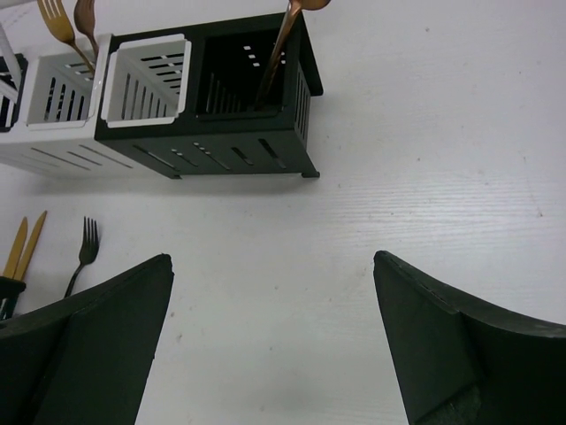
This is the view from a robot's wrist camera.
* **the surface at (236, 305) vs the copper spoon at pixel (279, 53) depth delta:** 10 cm
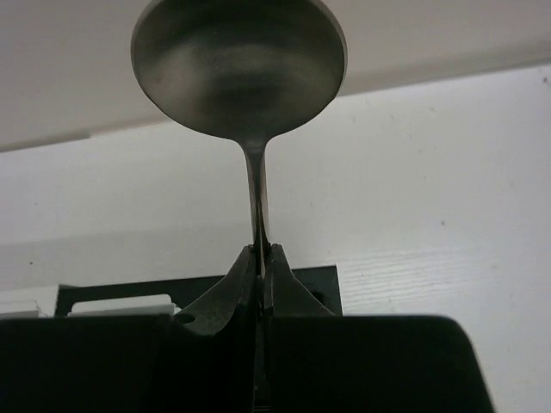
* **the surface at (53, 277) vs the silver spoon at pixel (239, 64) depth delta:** 27 cm
